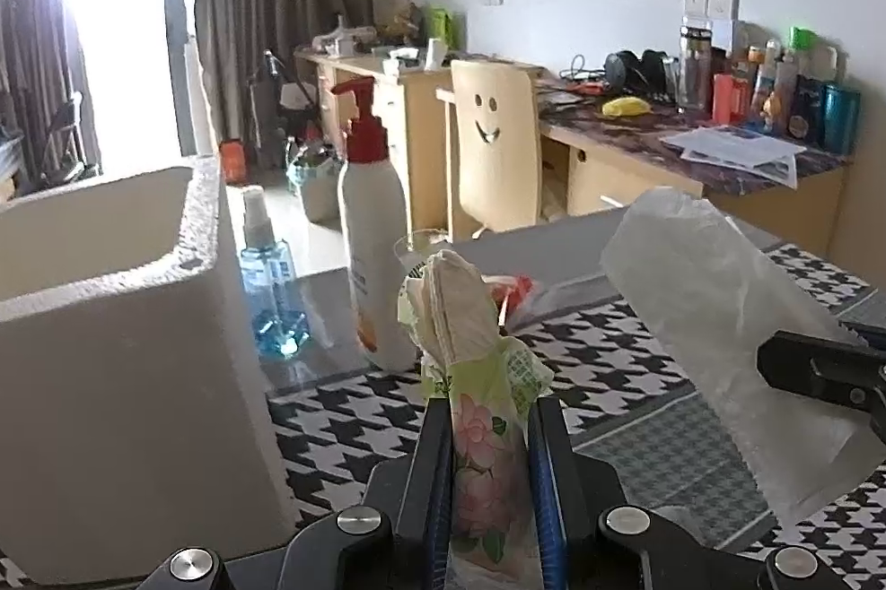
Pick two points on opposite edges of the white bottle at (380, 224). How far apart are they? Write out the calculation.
Real size ≈ 4.0 cm
Edge pixels: (343, 228), (405, 222)
Size in pixels = √((405 − 343)² + (228 − 222)²) = 62 px
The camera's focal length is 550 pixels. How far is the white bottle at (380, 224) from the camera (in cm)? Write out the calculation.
Depth = focal length × real size ÷ size in pixels = 550 × 4.0 ÷ 62 = 35.5 cm
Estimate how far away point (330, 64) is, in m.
2.413
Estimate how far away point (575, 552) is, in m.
0.074
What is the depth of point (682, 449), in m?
0.308
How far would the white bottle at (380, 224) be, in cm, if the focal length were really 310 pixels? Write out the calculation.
Depth = focal length × real size ÷ size in pixels = 310 × 4.0 ÷ 62 = 20.0 cm
